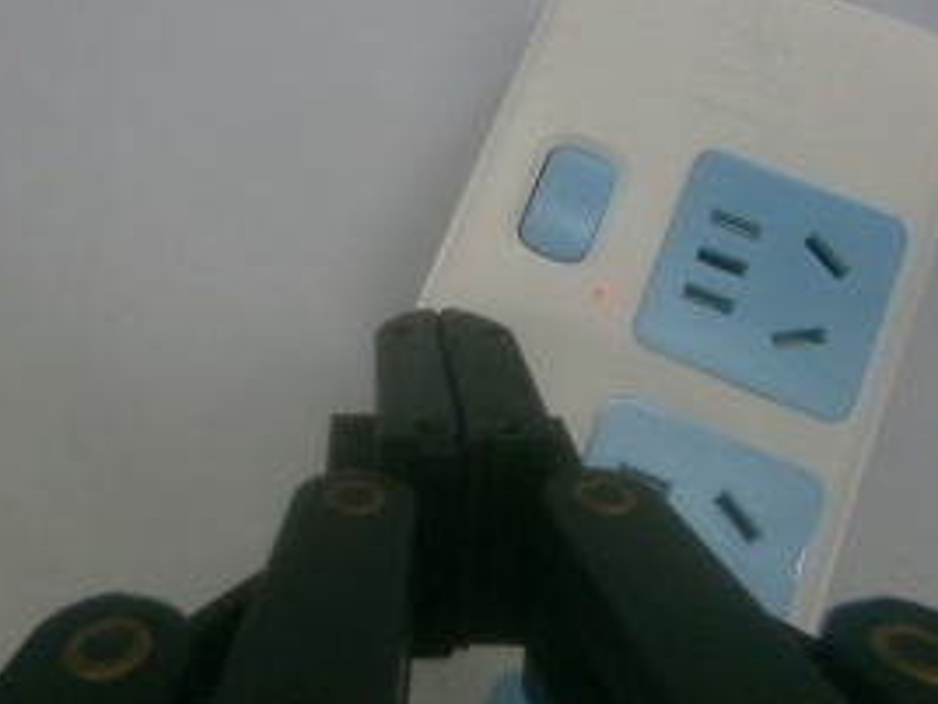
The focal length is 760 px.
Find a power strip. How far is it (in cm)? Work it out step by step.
Position in the image: (694, 236)
Opposite edges: (465, 190), (905, 343)
Size in the image = sqrt((905 - 465)^2 + (343 - 190)^2) = 466 px
Actual size ≈ 7.1 cm
Distance from the camera = focal length * actual size / size in the image = 760 * 7.1 / 466 = 11.6 cm
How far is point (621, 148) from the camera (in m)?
0.12
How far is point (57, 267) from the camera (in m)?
0.15
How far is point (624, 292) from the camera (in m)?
0.12
